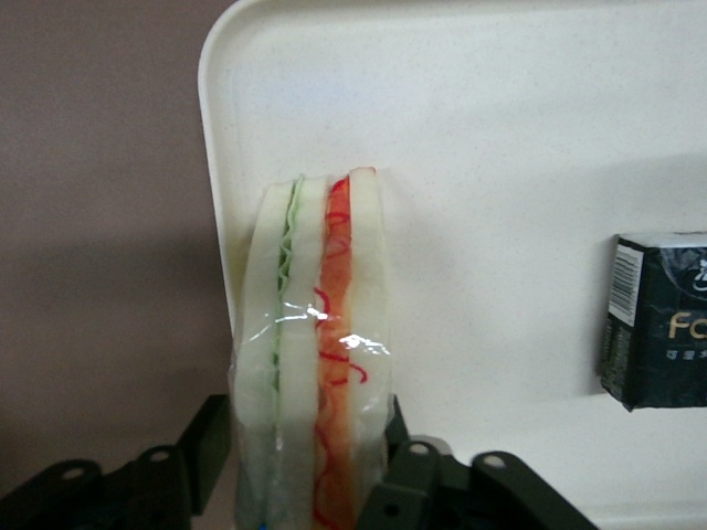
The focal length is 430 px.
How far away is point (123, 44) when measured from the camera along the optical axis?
0.559ft

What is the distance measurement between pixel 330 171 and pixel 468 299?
0.085 meters

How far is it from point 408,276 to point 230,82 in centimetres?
11.0

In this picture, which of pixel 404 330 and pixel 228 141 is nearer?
pixel 228 141

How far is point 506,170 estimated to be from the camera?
7.16 inches

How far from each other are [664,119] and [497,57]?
0.075 m

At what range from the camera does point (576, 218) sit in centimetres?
18.7

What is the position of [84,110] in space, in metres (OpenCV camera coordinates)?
(-0.113, -0.066, 0.177)

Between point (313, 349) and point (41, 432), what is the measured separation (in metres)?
0.175

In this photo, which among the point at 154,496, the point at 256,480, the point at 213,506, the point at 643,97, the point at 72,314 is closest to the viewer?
the point at 154,496

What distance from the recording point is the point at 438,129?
6.98 inches

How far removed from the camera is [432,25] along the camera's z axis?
0.550 ft

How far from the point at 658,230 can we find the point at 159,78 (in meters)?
0.224

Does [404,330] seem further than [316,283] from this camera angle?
Yes

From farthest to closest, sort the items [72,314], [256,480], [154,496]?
[72,314]
[256,480]
[154,496]

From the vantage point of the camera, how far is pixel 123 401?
211 millimetres

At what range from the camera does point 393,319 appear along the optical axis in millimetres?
199

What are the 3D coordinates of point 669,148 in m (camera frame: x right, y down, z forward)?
(0.133, -0.052, 0.180)

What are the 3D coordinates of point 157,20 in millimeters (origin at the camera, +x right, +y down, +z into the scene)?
(-79, -99, 168)

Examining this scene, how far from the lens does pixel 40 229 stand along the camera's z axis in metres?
0.189

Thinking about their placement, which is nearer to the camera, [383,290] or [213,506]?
[383,290]

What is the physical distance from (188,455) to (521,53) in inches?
7.27

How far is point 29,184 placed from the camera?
18.4cm
